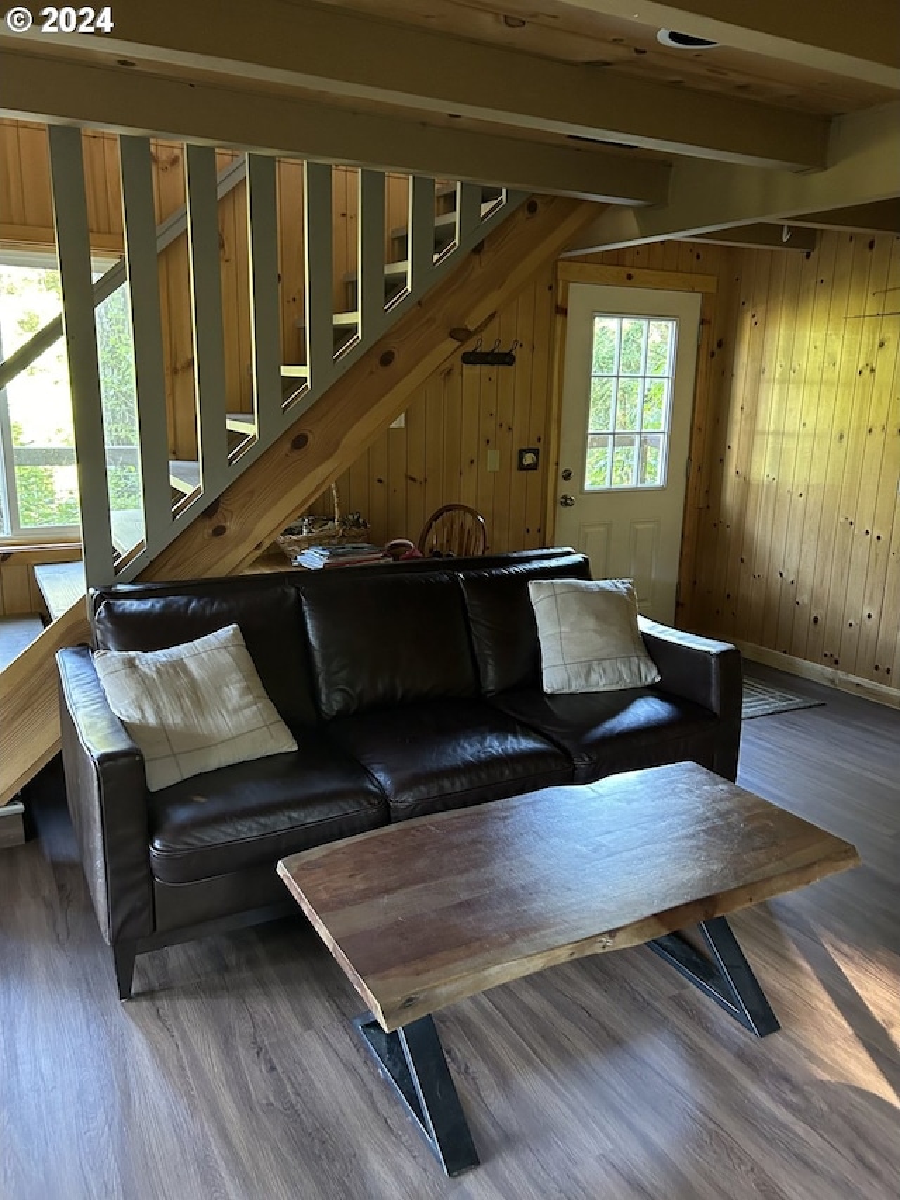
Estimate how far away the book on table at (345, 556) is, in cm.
373.6
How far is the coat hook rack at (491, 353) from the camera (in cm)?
458.6
